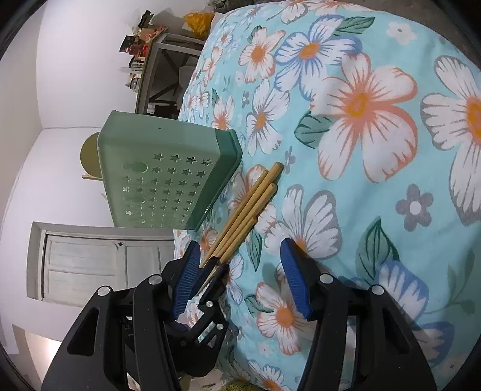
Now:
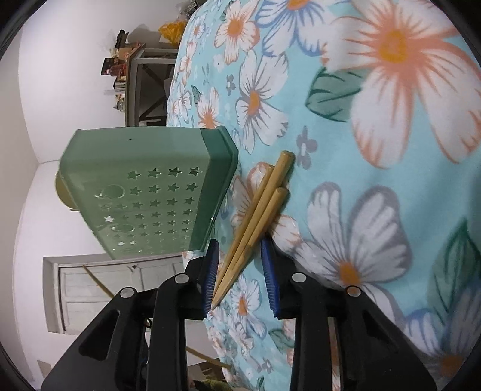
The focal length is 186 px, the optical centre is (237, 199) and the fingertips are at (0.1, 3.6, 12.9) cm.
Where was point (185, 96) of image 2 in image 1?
[204, 95]
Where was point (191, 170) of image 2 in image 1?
[203, 161]
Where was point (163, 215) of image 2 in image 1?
[172, 193]
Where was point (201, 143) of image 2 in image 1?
[215, 141]
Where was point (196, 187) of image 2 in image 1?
[204, 175]
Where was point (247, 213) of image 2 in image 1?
[243, 201]
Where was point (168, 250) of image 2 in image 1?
[166, 226]
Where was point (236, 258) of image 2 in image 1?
[228, 234]
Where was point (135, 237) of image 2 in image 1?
[142, 209]
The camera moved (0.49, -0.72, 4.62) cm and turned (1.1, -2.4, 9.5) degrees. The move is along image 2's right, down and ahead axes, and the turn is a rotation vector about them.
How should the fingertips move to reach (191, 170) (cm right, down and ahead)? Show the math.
Match in image 1: (203, 161)
Lens distortion: small
Without the rotation = (203, 161) rotated by (-1.1, 2.4, -9.5) degrees = (206, 170)
Parallax in x = 206 − 191 = 15 px
Pixels from centre = 206 − 237 = -31 px
Depth = (focal length × move right − pixels from centre × move ahead) / parallax = (186 × 0.49 − (-31) × 4.62) / 15 = (91.14 − (-143.22)) / 15 = 234.36 / 15 = 15.6 cm
Right of the camera ≈ -4.0 cm
Down from the camera ≈ -2.5 cm
Offset = (right, down, depth) − fingertips = (-4.0, -2.5, 15.6) − (0.1, 3.6, 12.9) = (-4.1, -6.1, 2.7) cm
Would closing now pinch that exact spot? no
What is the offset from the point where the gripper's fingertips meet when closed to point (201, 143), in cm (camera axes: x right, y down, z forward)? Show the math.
Match in image 1: (215, 141)
Lens distortion: small
Without the rotation = (215, 141) rotated by (-1.1, 2.4, -9.5) degrees = (214, 149)
Parallax in x = 214 − 201 = 13 px
Pixels from centre = 214 − 237 = -23 px
Depth = (focal length × move right − pixels from centre × move ahead) / parallax = (186 × 0.49 − (-23) × 4.62) / 13 = (91.14 − (-106.26)) / 13 = 197.4 / 13 = 15.2 cm
Right of the camera ≈ -3.1 cm
Down from the camera ≈ -4.8 cm
Offset = (right, down, depth) − fingertips = (-3.1, -4.8, 15.2) − (0.1, 3.6, 12.9) = (-3.2, -8.4, 2.3) cm
Would closing now pinch that exact spot? no
